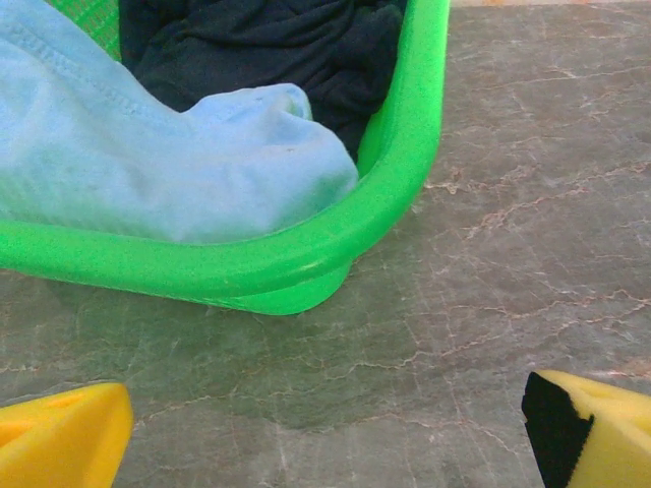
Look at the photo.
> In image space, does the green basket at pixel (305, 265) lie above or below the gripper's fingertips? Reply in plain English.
The green basket at pixel (305, 265) appears above the gripper's fingertips in the shot.
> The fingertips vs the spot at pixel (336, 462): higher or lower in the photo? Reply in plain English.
In the photo, the fingertips appear higher than the spot at pixel (336, 462).
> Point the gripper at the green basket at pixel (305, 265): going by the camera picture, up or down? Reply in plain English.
Up, in its own frame.
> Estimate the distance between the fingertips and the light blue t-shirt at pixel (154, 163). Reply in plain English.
Something like 124mm.
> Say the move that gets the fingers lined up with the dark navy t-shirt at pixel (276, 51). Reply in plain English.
Approximately 36mm to the left and 73mm up.
